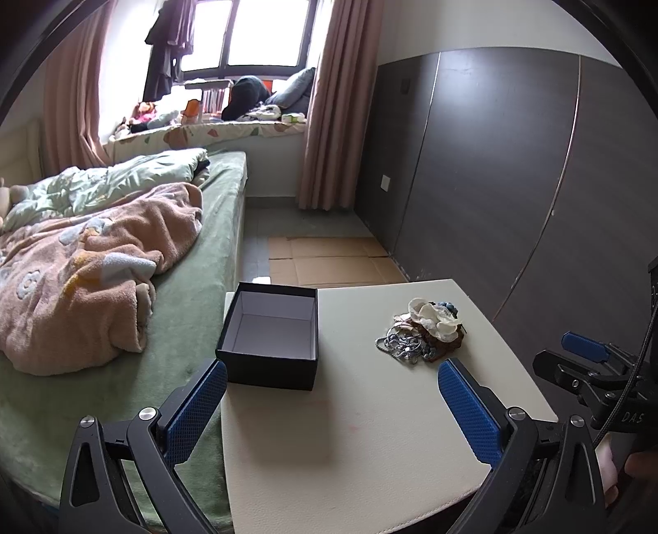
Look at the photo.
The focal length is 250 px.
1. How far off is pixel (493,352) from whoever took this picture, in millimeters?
The camera is 339 mm from pixel (493,352).
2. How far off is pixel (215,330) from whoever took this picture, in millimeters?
The camera is 318 mm from pixel (215,330).
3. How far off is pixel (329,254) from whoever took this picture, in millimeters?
The camera is 1373 mm from pixel (329,254).
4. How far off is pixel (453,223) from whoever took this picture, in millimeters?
The camera is 913 mm from pixel (453,223).
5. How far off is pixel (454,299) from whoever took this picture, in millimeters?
The camera is 440 mm from pixel (454,299).
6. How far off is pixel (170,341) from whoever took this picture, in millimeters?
The camera is 282 mm from pixel (170,341).
